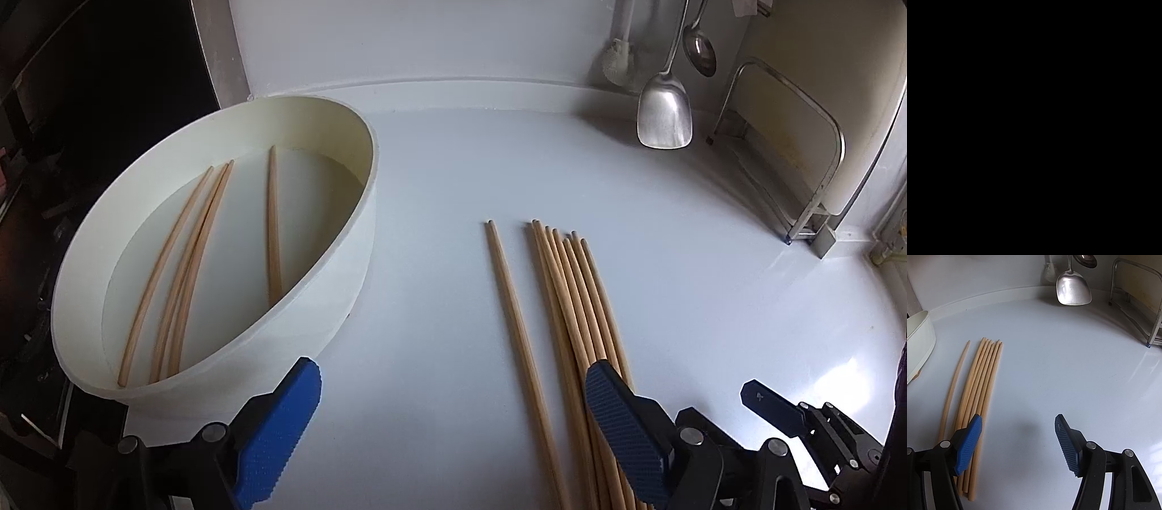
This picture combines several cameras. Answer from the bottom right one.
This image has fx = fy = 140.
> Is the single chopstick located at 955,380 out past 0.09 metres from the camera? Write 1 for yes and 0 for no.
1
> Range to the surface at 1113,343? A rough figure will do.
The camera is 22 centimetres from the surface at 1113,343.
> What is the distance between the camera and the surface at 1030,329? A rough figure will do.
26 centimetres, roughly.
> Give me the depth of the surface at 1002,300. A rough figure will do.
Roughly 37 centimetres from the viewpoint.
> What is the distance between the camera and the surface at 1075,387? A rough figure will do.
I'd say 17 centimetres.
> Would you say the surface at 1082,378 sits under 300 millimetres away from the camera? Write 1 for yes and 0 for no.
1
